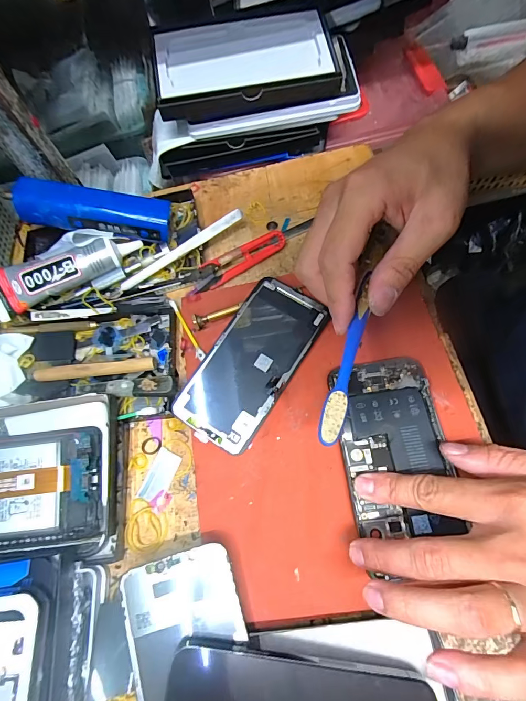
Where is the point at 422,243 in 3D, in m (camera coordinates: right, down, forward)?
(0.095, -0.064, 0.218)

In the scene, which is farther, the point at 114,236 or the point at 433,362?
the point at 114,236

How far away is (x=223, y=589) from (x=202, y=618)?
0.020m

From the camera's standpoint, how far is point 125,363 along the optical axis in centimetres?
29.7

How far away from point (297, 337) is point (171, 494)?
15.4cm

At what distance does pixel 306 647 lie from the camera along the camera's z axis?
0.222m

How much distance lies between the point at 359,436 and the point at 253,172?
290mm

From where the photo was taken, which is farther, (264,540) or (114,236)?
(114,236)

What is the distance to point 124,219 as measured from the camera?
329 millimetres

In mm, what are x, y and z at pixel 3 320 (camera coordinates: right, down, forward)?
(-230, -27, 323)

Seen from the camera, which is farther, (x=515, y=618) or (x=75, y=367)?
(x=75, y=367)

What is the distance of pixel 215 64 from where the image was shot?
0.363 metres

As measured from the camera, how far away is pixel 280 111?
1.209 feet

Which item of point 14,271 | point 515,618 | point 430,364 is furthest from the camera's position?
point 14,271

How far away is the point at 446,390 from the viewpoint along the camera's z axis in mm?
270

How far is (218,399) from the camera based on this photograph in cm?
28.3

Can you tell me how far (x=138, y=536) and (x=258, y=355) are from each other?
0.158m

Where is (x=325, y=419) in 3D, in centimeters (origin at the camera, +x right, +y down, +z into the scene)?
(3.4, 3.8, 20.0)

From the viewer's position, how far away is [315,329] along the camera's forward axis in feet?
0.971

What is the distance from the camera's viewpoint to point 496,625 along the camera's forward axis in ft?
0.525

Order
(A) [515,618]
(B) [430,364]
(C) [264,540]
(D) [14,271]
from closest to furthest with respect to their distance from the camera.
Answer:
(A) [515,618] < (C) [264,540] < (B) [430,364] < (D) [14,271]

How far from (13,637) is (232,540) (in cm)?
13.4

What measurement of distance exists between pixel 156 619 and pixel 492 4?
74.0 cm
